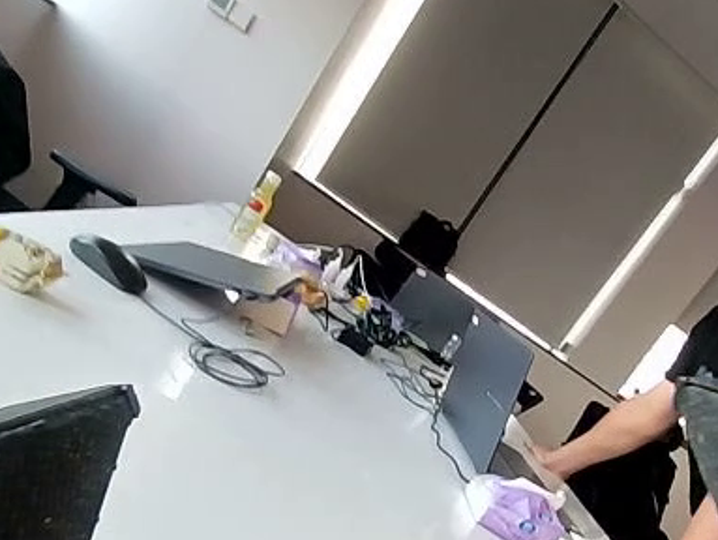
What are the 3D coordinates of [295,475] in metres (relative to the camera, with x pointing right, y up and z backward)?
(-0.064, -0.205, -0.548)

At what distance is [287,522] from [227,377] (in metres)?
0.248

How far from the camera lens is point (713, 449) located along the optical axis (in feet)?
0.262

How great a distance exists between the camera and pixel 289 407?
0.704 m

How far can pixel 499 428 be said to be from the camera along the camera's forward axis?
0.909 m

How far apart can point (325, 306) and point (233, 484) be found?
911 mm

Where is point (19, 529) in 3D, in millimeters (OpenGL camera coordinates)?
(-42, -32, -68)

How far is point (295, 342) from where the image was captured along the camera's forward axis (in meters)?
0.988

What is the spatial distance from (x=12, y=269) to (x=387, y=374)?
2.531 ft

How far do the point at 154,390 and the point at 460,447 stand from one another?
0.632 metres

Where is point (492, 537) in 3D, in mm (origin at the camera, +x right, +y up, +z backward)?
(179, -359, -714)

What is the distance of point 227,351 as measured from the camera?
743 mm

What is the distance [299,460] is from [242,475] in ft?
0.337

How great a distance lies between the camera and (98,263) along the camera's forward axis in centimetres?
73.1

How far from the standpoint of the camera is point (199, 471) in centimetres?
45.7

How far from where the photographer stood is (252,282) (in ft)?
2.894

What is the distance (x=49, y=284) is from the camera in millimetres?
587
